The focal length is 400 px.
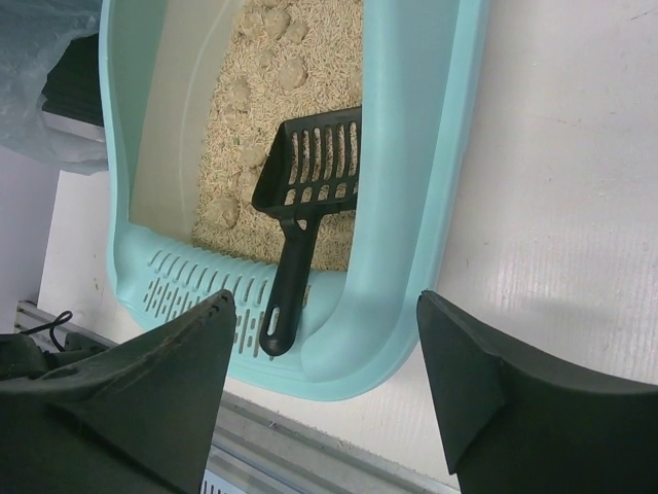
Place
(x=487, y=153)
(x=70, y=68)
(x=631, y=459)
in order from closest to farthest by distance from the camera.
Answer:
(x=631, y=459), (x=487, y=153), (x=70, y=68)

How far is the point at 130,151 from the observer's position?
37.9 cm

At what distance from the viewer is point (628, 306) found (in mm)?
249

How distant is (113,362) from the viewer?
80 mm

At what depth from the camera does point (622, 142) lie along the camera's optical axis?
25.9 cm

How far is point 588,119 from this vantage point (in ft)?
0.889

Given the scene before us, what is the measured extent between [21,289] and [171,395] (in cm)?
84.1

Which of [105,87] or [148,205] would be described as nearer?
[105,87]

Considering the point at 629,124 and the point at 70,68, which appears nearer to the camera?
the point at 629,124

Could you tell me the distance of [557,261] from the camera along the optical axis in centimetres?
27.2

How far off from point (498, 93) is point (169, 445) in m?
0.317

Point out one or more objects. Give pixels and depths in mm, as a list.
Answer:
- scoop (309, 170): 362 mm

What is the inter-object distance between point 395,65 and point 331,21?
0.695ft

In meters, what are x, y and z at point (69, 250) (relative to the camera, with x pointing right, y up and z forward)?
(-0.432, -0.001, 0.655)

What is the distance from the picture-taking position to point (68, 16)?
337 millimetres

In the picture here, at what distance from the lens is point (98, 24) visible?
1.167 feet

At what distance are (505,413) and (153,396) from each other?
0.070 meters

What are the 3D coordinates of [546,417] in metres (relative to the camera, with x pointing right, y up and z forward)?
(0.033, -0.026, 0.061)
